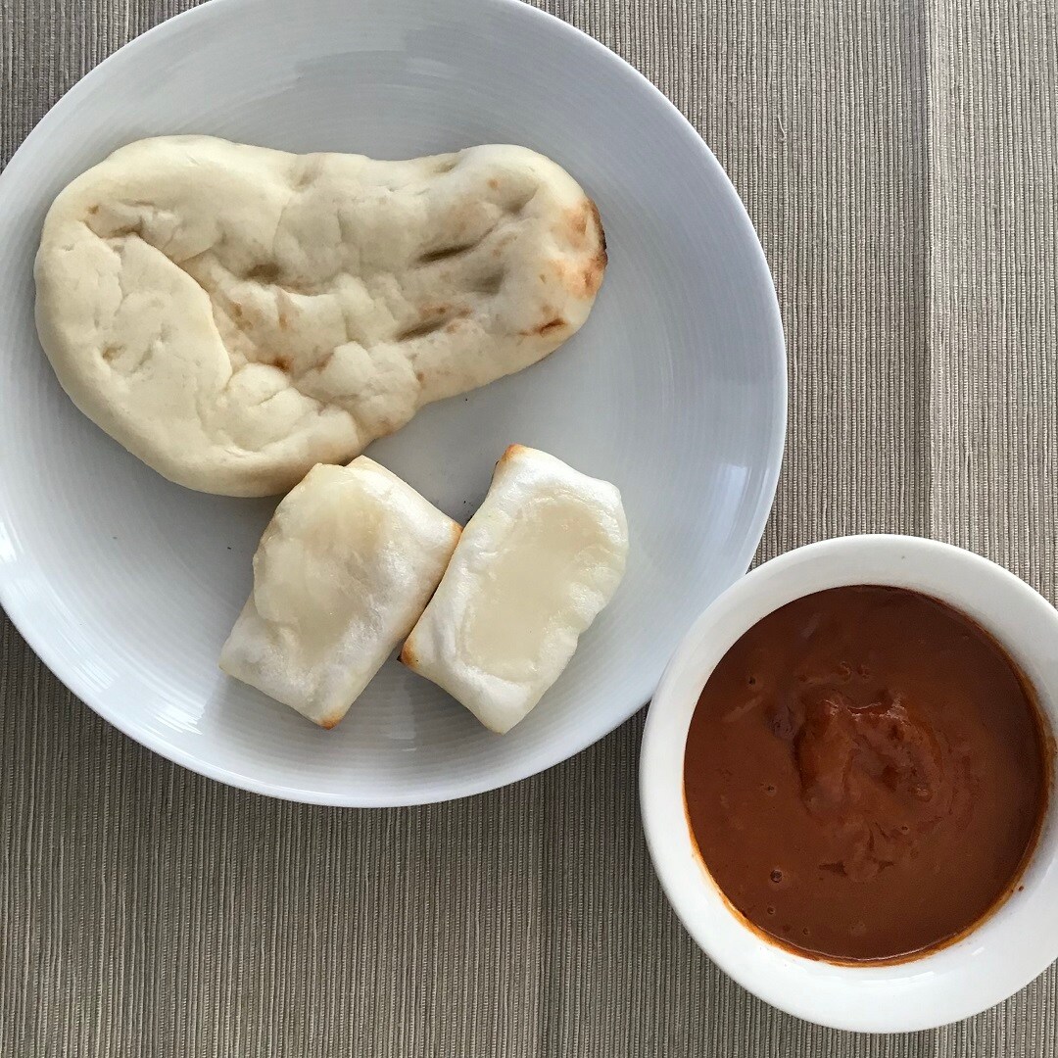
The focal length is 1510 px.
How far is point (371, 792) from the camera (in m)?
0.442
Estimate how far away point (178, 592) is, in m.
0.453
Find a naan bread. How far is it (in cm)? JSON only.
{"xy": [303, 298], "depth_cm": 44.5}
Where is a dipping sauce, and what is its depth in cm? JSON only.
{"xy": [864, 774], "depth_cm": 39.4}
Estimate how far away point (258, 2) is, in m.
0.434
